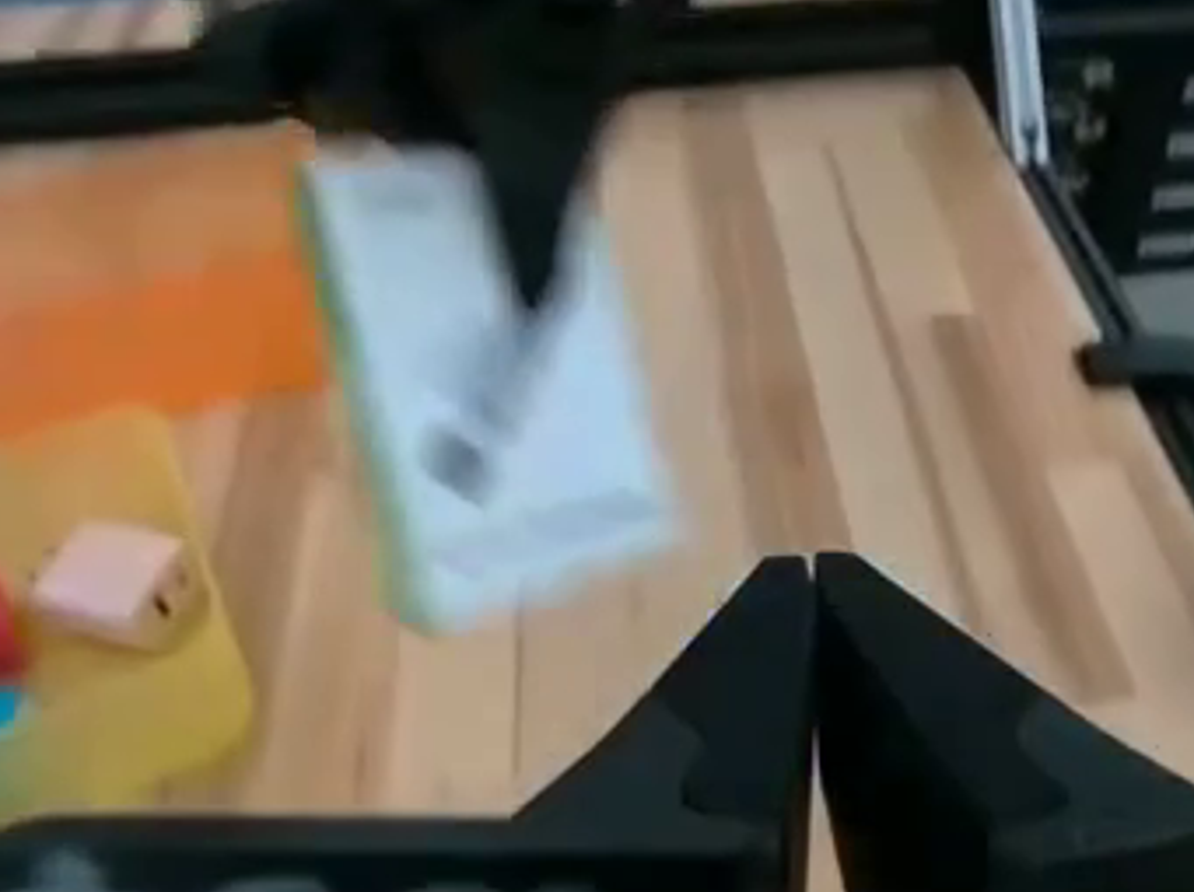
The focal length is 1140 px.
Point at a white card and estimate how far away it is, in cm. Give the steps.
Position in the image: (561, 508)
Edge pixels: (437, 152), (542, 595)
Apparent size = √((542 - 437)² + (595 - 152)²) = 455 px
Real size ≈ 12.4 cm
Distance from the camera = focal length × real size / apparent size = 1140 × 12.4 / 455 = 31.1 cm
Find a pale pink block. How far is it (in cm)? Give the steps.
Position in the image: (113, 589)
Edge pixels: (51, 560), (184, 604)
Apparent size = √((184 - 51)² + (604 - 560)²) = 140 px
Real size ≈ 5.2 cm
Distance from the camera = focal length × real size / apparent size = 1140 × 5.2 / 140 = 42.3 cm
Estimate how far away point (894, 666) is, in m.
0.079
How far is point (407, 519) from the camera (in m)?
0.288
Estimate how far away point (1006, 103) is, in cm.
67.7
